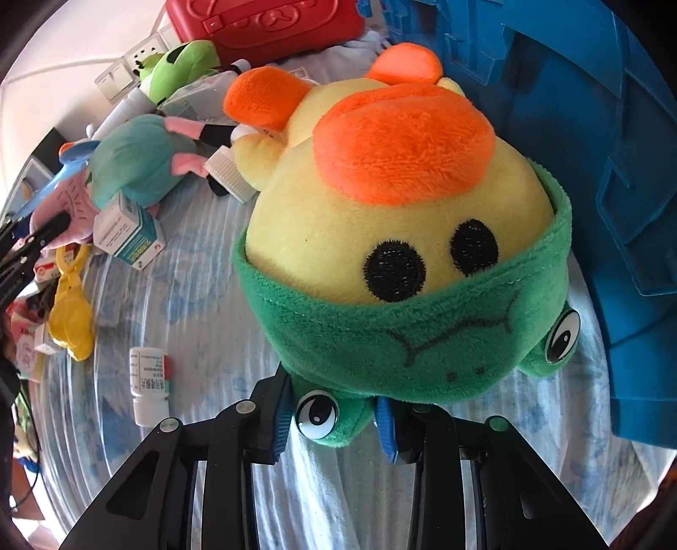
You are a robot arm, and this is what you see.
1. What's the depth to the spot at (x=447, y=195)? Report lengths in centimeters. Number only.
5.5
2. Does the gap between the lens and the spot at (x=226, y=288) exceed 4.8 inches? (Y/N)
Y
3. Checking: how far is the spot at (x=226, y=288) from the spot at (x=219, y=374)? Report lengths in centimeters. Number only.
5.4
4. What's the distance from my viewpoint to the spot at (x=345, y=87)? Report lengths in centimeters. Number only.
9.3
